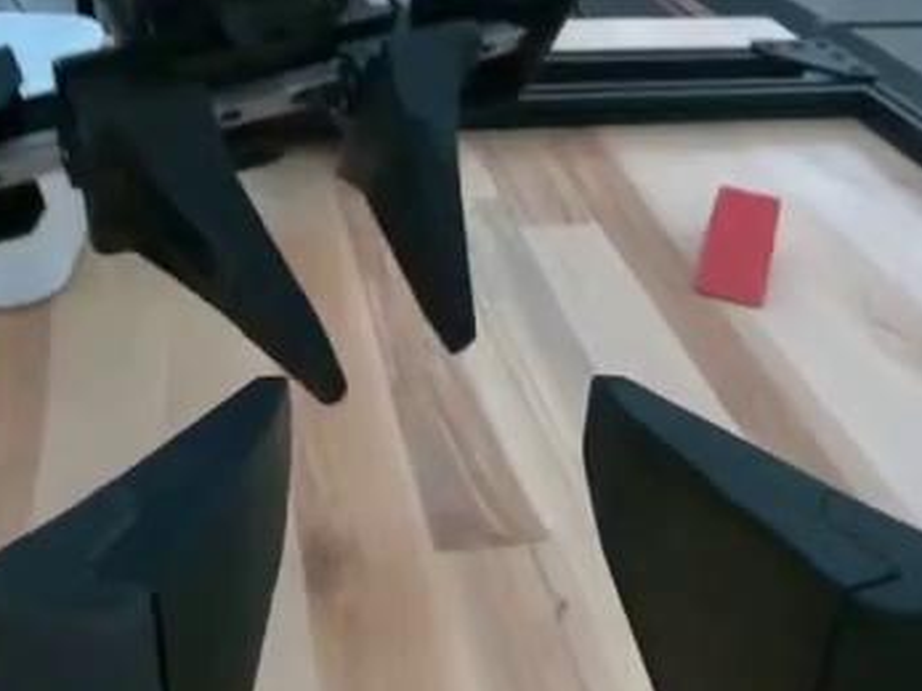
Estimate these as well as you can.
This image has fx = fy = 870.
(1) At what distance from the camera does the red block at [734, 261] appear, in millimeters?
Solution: Close to 409 millimeters.
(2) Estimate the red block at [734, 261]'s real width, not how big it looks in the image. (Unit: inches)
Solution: It measures about 1.2 inches.
